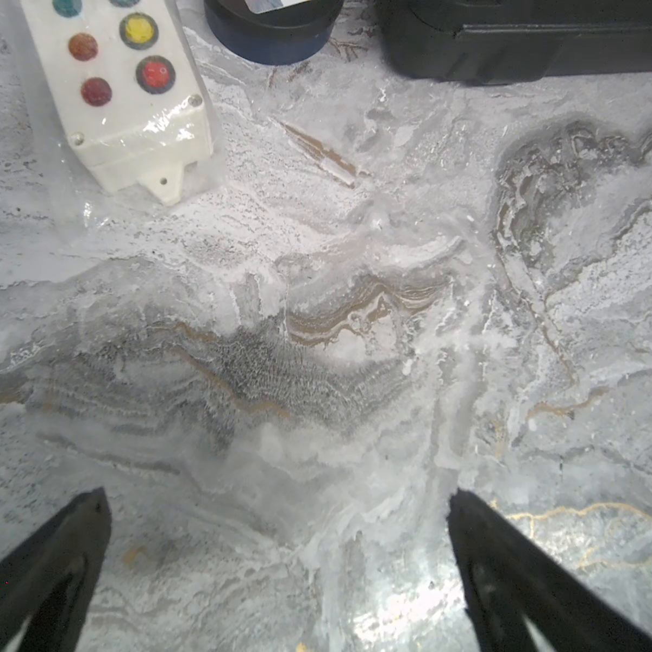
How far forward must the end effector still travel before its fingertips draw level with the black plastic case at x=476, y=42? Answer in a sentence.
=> The black plastic case at x=476, y=42 lies ahead of the gripper tips, along the gripper axis, by 15.1 centimetres.
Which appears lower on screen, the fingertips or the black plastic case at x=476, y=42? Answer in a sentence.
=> In the image, the fingertips appear lower than the black plastic case at x=476, y=42.
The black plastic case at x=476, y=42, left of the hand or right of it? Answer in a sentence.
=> Horizontally, the black plastic case at x=476, y=42 is offset from the gripper to the right.
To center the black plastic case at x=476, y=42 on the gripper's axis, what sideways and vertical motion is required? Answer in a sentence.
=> The sideways and vertical offset from the gripper's axis to the black plastic case at x=476, y=42 is 9.7 centimetres to the right and 11.6 centimetres up.
